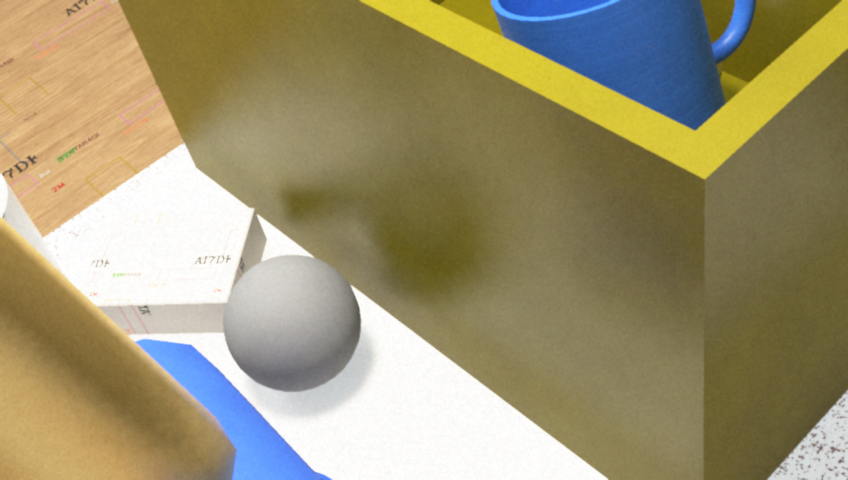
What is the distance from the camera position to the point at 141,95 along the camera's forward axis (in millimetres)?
1854

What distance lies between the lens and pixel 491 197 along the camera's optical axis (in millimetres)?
405

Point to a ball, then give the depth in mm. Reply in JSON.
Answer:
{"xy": [292, 323], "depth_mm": 508}

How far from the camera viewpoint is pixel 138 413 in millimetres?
315

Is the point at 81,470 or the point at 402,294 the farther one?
the point at 402,294

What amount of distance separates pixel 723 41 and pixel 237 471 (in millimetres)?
319

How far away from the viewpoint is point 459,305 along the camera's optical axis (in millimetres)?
495

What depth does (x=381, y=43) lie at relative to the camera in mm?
395

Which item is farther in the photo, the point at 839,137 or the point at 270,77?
the point at 270,77

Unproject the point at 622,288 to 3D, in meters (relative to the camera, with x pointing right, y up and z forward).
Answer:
(0.067, -0.016, 0.374)

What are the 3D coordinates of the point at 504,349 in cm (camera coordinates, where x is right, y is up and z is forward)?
(3.5, -4.8, 48.8)

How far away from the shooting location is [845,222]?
39.5cm

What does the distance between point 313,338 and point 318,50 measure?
0.461 ft

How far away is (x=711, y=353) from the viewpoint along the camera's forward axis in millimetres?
365

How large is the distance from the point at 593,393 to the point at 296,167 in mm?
190

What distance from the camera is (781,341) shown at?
0.407m

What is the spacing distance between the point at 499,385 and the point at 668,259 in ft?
0.637

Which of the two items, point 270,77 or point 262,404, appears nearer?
point 270,77
